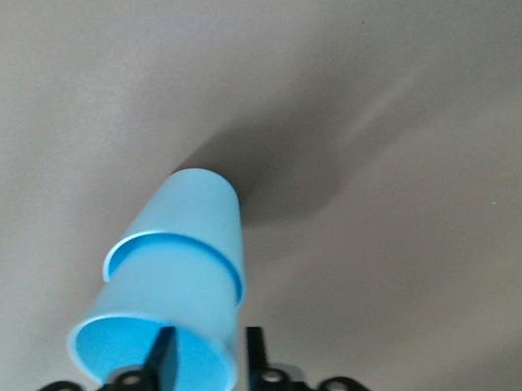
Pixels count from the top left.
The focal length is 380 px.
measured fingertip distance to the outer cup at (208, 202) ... 8 centimeters
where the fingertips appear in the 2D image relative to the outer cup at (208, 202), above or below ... below
